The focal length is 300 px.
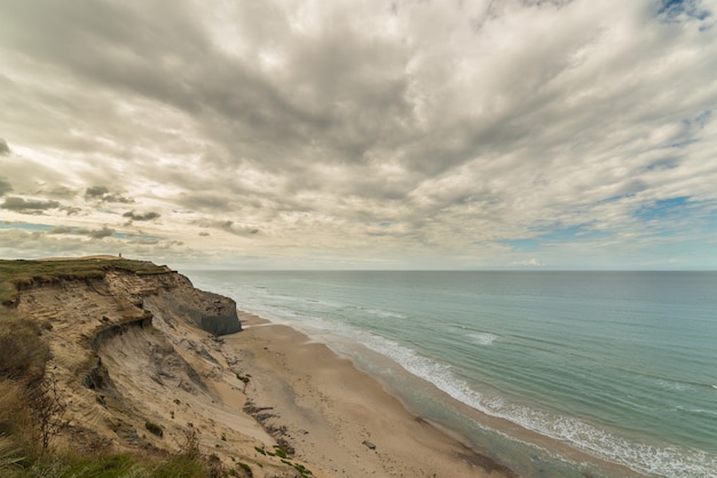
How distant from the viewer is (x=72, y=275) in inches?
958

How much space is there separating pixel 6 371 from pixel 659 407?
40.1m

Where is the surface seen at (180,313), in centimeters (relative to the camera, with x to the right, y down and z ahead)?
(-2379, 1002, 4047)

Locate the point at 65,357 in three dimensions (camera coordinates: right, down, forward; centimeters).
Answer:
(-1328, 538, 1375)

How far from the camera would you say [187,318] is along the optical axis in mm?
41125

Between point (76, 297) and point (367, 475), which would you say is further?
point (76, 297)

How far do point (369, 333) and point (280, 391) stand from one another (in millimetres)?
25316

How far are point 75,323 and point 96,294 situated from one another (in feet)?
22.8

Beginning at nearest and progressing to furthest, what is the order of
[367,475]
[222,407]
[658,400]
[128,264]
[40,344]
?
1. [40,344]
2. [367,475]
3. [222,407]
4. [658,400]
5. [128,264]

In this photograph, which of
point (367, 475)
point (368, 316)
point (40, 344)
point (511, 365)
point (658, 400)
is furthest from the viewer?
point (368, 316)

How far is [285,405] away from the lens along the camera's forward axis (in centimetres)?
2550

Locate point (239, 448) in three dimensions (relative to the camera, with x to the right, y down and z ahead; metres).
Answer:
(-5.69, 10.08, 14.54)

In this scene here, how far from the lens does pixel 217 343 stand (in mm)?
39500

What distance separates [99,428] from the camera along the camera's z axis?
387 inches

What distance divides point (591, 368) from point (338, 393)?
27.9 meters

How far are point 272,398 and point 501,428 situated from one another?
18591 mm

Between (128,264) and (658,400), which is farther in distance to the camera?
(128,264)

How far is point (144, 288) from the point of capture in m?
37.0

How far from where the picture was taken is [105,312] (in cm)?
2280

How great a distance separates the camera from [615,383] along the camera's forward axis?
2934 centimetres

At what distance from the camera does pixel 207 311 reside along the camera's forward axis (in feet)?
149

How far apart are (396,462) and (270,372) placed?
18.9 metres
